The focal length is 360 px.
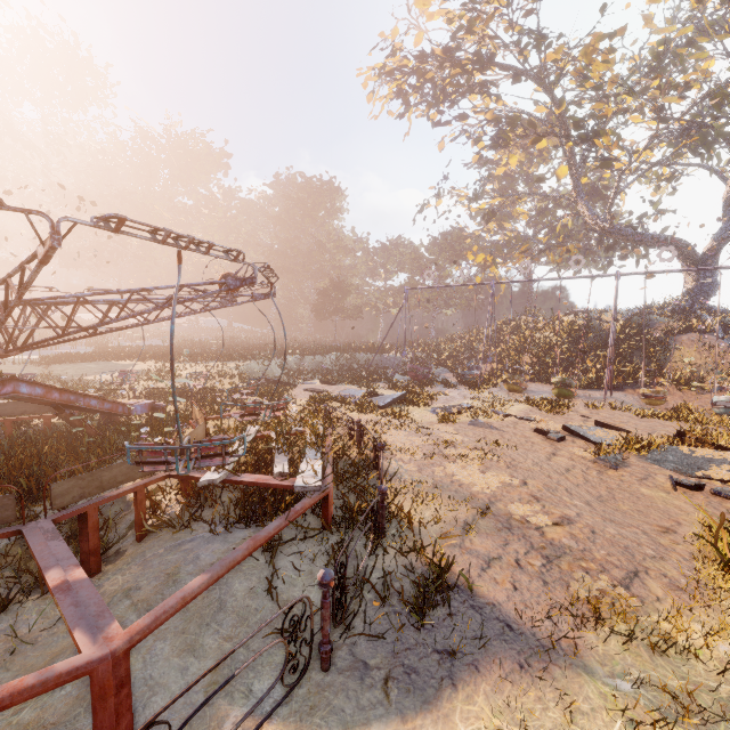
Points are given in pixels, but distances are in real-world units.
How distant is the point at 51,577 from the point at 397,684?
3337mm

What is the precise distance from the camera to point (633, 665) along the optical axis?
3354mm

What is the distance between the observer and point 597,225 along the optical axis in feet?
88.3

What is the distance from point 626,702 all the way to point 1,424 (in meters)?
14.5

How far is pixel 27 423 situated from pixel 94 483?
7.94 m

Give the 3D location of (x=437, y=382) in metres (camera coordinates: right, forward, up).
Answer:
(4.74, 23.91, -1.16)

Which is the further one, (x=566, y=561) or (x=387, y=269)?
(x=387, y=269)

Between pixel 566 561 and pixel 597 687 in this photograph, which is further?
pixel 566 561

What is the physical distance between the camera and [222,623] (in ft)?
13.0

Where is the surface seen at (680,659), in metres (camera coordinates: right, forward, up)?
(3.05, 3.53, -2.85)

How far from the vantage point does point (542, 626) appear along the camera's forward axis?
3.73m

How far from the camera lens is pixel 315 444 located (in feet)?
21.1

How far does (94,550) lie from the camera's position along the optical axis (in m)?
4.85

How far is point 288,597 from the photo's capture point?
4344 millimetres

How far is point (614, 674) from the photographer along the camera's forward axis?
3.23 metres

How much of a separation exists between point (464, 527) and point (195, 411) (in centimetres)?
652

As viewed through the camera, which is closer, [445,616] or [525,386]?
[445,616]

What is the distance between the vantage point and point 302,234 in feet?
203

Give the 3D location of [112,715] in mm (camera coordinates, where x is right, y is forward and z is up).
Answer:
(-1835, 2650, -2547)

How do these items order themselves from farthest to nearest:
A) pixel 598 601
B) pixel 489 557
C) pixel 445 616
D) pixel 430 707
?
pixel 489 557
pixel 598 601
pixel 445 616
pixel 430 707

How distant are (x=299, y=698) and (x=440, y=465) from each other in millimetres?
5415

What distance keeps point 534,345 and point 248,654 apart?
27396mm

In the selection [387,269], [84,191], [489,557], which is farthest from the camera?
[387,269]
